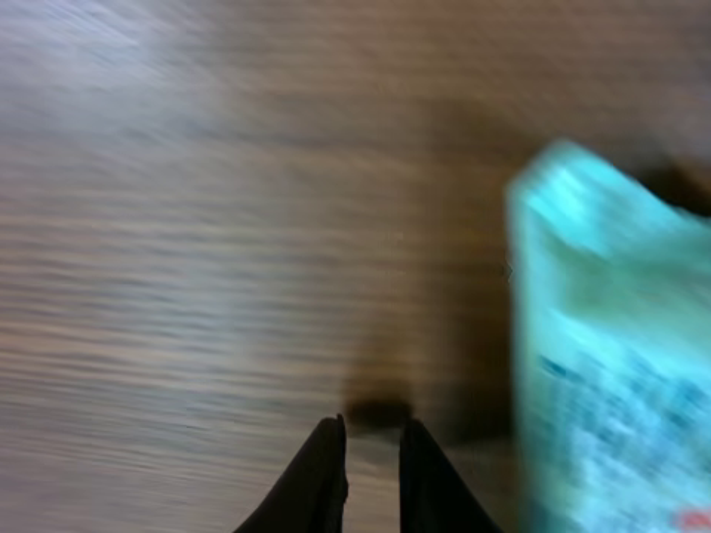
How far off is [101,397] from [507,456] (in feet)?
0.29

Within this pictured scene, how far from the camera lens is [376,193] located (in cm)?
7.6

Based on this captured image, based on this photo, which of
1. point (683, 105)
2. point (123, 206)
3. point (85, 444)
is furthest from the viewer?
point (85, 444)

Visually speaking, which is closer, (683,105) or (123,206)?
(683,105)

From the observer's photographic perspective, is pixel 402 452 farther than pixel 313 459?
Yes

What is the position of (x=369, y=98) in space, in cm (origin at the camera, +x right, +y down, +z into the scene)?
(0.2, -2.4, 6.9)

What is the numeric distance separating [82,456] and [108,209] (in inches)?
2.68

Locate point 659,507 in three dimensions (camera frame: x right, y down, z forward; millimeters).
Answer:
(49, 39, 76)

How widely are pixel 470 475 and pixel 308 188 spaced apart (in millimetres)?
69

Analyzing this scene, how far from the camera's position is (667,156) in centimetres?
6.7

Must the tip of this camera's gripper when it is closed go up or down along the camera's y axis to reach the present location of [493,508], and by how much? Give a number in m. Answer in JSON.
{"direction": "down", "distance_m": 0.019}

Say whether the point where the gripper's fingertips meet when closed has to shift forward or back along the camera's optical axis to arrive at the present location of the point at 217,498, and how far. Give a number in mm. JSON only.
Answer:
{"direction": "forward", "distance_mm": 22}

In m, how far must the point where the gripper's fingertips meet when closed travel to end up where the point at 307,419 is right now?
0.01

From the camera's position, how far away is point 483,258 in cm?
7.8

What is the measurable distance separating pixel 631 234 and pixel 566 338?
0.02 metres

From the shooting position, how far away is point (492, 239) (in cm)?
7.6

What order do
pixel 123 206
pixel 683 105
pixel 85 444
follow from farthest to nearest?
pixel 85 444 → pixel 123 206 → pixel 683 105

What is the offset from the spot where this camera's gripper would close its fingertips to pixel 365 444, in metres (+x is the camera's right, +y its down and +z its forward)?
(-0.001, 0.003, 0.006)

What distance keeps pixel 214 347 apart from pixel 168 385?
0.02 meters

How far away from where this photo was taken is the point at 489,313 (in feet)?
0.27

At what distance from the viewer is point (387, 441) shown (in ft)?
0.33

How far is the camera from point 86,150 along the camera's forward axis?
0.08 metres

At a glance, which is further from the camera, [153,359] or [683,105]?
[153,359]

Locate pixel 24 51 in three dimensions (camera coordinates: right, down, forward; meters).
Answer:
(-0.050, -0.033, 0.074)

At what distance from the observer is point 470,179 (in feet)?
0.24

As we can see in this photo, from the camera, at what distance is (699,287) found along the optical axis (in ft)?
0.21
